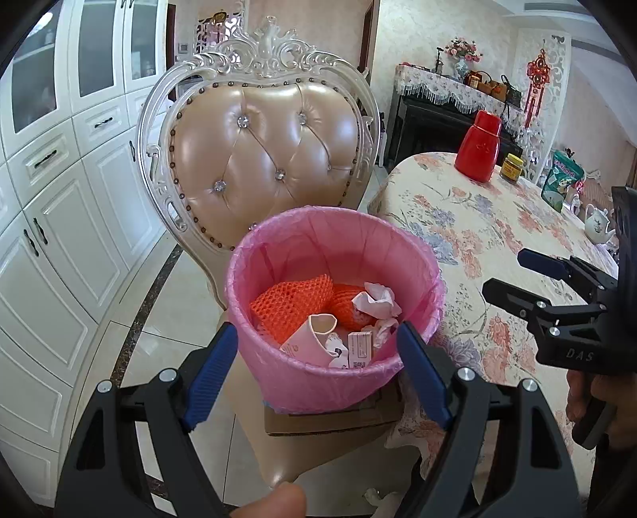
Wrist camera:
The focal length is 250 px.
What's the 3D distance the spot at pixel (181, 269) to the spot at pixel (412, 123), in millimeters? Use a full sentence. The real-world distance between the spot at pixel (181, 269) and the spot at pixel (412, 123) is approximately 2304 millimeters.
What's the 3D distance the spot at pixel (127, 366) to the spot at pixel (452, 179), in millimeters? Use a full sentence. The real-world distance between the spot at pixel (127, 366) and the spot at pixel (452, 179) is approximately 1485 millimeters.
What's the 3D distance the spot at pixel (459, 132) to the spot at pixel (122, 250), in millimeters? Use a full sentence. The real-world distance between the spot at pixel (459, 132) and the spot at pixel (122, 250) is approximately 2940 millimeters.
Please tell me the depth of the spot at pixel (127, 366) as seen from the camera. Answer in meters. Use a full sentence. The camera is separated from the spot at pixel (127, 366) by 0.819 meters.
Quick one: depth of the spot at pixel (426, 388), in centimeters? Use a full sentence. The spot at pixel (426, 388) appears at a camera distance of 7.9 centimeters.
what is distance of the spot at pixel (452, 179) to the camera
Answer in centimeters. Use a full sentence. Seen from the camera, the spot at pixel (452, 179) lies at a depth of 60.8 centimeters.
